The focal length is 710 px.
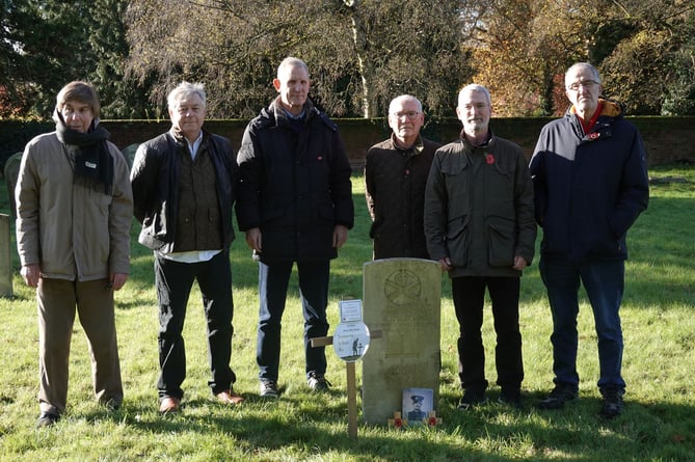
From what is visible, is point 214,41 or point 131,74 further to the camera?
point 131,74

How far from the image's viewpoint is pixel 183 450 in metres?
4.19

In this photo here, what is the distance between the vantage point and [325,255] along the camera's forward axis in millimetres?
5152

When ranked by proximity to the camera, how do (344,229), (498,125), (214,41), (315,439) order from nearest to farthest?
(315,439)
(344,229)
(214,41)
(498,125)

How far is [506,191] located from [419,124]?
825 mm

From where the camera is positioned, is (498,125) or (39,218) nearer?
(39,218)

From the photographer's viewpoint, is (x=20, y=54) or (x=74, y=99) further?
(x=20, y=54)

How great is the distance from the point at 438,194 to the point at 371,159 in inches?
26.3

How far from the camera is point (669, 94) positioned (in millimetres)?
26016

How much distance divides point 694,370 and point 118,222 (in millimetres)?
4515

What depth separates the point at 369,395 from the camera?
184 inches

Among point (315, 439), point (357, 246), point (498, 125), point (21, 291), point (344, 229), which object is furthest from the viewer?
point (498, 125)

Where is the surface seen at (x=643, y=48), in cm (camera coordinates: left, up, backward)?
(-998, 616, -2408)

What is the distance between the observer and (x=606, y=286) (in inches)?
187

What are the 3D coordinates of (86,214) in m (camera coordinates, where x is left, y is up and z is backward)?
(1.63, 0.10, -4.47)

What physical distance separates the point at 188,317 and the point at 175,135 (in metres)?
3.15

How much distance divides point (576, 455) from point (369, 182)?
7.63ft

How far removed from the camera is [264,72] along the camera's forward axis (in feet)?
77.0

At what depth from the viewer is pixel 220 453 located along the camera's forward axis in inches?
163

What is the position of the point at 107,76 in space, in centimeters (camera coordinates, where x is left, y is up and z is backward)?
(1037, 669, -3088)

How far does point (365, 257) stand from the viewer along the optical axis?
1017 cm

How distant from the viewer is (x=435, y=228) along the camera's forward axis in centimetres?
477

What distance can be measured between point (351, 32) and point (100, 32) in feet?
49.7
